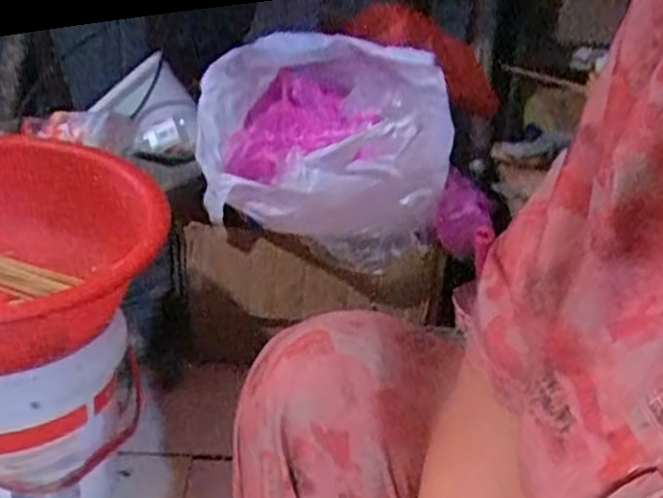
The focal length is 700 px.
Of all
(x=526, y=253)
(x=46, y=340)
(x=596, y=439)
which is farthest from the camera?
(x=46, y=340)

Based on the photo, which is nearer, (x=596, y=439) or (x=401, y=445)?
(x=596, y=439)

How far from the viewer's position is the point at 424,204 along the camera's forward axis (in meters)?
1.019

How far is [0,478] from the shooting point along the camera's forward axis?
73.1cm

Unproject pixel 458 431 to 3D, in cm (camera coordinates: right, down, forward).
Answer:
(5.4, 7.7, 29.7)

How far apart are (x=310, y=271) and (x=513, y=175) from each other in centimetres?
38.1

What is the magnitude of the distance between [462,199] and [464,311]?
17.4 centimetres

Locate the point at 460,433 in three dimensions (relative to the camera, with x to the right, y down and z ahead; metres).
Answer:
(0.054, 0.077, 0.295)

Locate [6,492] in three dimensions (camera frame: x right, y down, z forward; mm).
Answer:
(-341, 255, 737)

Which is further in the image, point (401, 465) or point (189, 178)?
point (189, 178)

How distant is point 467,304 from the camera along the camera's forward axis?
1110 mm

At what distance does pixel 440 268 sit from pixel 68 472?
602 millimetres

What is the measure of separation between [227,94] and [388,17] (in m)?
0.308

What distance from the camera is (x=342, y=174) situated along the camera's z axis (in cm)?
97.8

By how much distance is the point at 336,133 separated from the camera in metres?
1.068

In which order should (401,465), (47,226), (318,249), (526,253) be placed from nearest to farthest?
(526,253)
(401,465)
(47,226)
(318,249)

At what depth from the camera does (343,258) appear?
3.479ft

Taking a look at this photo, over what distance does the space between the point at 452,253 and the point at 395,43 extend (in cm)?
35.6

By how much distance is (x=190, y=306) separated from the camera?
1110 mm

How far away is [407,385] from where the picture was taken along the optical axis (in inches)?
13.55

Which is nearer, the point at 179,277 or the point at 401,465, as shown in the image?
the point at 401,465

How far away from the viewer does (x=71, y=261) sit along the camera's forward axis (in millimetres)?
1047

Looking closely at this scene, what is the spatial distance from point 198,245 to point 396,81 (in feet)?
1.307
